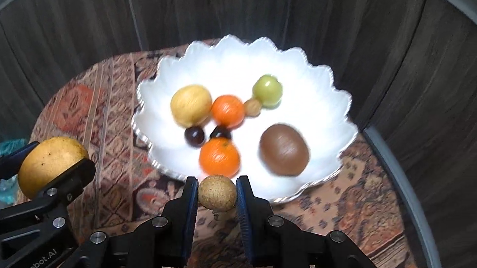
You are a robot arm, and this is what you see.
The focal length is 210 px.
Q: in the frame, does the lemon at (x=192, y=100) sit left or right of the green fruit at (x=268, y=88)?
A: left
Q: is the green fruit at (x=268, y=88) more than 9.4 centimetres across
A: nope
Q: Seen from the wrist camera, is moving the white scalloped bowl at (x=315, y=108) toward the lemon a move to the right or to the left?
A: left
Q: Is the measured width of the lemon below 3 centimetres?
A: nope
